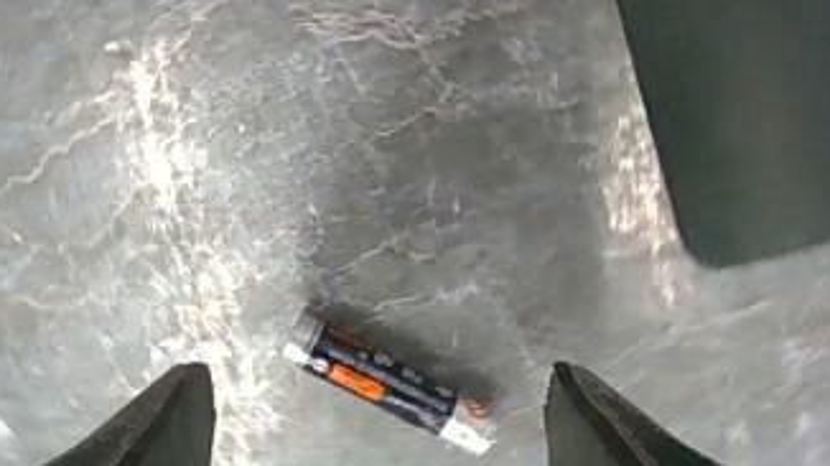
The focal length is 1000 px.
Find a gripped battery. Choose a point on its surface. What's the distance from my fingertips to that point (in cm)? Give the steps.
Where the fingertips would meet: at (375, 388), depth ≈ 14.9 cm
Gripped battery: at (334, 355), depth ≈ 18.6 cm
Ahead = object depth − fingertip depth = 18.6 − 14.9 = 3.7 cm
Right of the fingertips ≈ -0.8 cm
Down from the fingertips ≈ -0.2 cm
Straight-line distance = √(ahead² + right² + down²) = √(3.7² + (-0.8)² + (-0.2)²) = 3.8 cm
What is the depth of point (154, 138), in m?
0.181
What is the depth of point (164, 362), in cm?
19.4
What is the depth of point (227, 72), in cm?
17.6
